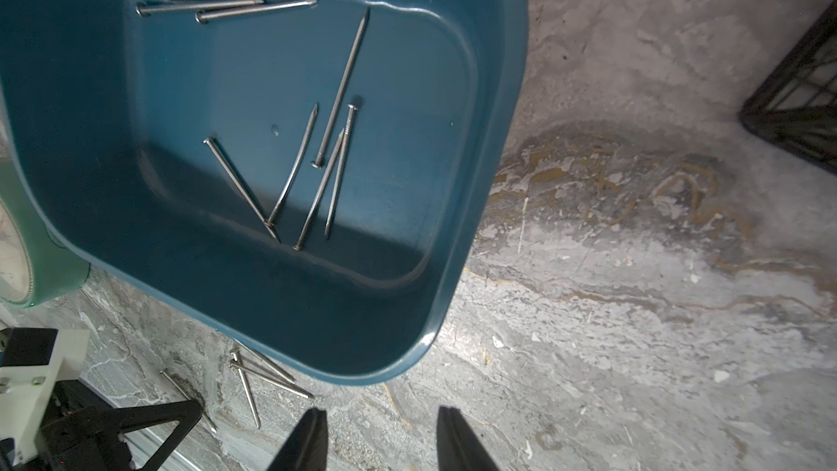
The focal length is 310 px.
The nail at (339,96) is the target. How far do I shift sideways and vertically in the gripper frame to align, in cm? left: 2.9 and up: 8.1
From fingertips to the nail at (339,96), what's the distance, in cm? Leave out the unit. 14.9
